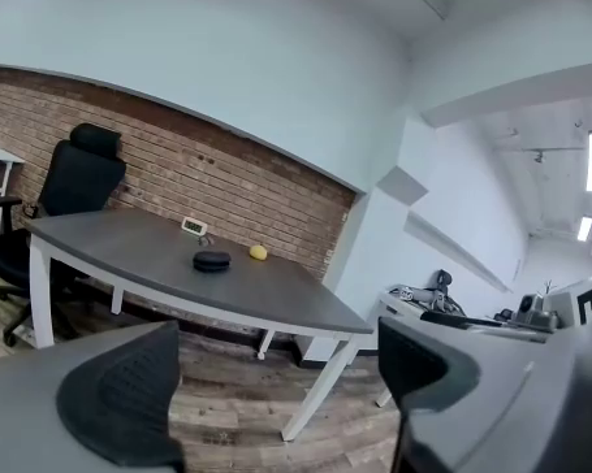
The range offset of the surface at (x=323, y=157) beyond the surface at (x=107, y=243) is 78.3 cm.
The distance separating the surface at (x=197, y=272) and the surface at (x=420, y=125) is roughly 171.4 cm.
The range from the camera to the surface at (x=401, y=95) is 139.0 cm.
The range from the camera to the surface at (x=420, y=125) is 122.6 cm.
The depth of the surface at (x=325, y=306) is 77.9 cm.
